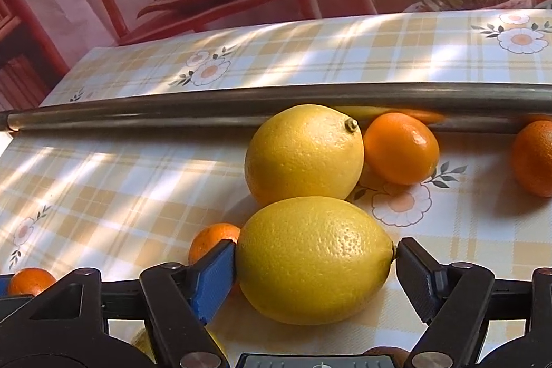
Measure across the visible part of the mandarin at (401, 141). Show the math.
True size ~ 3.7 cm
Edges: (401, 111), (401, 185)
Size in pixels = 185 - 111 = 74 px
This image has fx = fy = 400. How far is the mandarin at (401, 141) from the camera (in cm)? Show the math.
Depth = focal length * true size / size in pixels = 400 * 3.7 / 74 = 20.0 cm
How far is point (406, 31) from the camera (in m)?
0.303
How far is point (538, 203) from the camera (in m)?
0.172
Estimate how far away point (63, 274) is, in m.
0.231
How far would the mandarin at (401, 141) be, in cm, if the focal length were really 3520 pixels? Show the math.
Depth = focal length * true size / size in pixels = 3520 * 3.7 / 74 = 176.0 cm
